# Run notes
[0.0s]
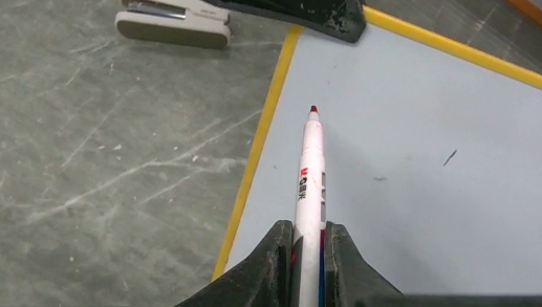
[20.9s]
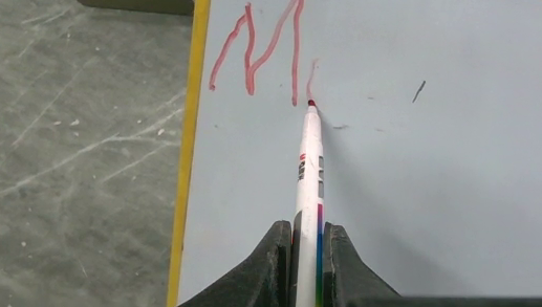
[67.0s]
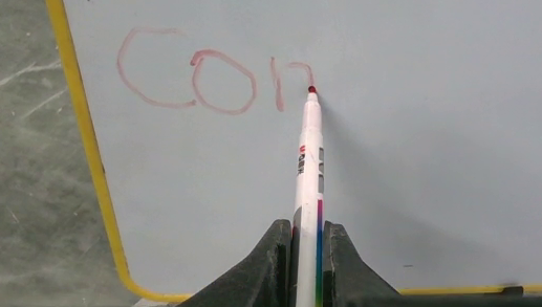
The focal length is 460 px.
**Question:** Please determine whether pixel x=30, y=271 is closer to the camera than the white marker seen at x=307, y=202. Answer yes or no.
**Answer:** No.

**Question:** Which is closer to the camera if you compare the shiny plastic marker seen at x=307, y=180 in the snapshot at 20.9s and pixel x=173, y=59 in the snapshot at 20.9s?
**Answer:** The closer one is the shiny plastic marker seen at x=307, y=180 in the snapshot at 20.9s.

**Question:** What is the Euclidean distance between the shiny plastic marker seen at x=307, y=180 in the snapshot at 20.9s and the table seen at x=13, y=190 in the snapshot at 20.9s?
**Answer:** Around 0.293 m, point to point.

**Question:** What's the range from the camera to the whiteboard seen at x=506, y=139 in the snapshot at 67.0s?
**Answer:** Looks like 0.224 m.

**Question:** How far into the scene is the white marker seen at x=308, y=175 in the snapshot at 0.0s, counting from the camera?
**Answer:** It's about 0.159 m away.

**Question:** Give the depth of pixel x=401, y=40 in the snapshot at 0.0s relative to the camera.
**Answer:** Close to 0.214 m.

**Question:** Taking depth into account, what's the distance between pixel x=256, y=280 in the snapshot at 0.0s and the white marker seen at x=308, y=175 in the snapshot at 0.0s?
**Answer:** About 0.066 m apart.

